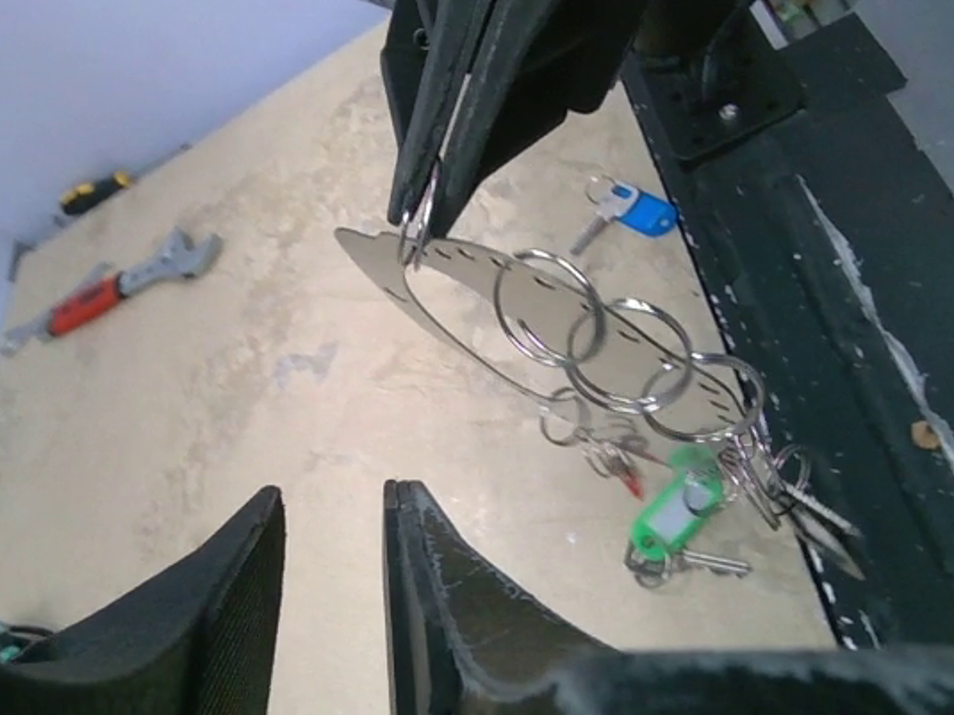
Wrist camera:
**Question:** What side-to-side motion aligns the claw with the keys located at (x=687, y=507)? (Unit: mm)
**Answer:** 148 millimetres right

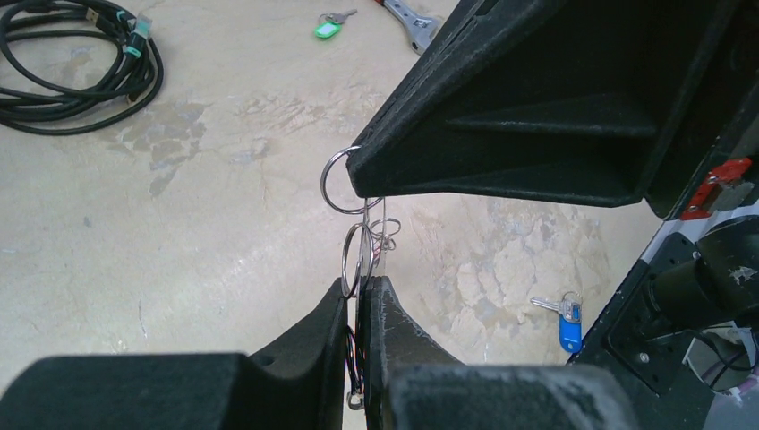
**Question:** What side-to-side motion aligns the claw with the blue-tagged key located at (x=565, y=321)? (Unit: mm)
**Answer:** 186 millimetres right

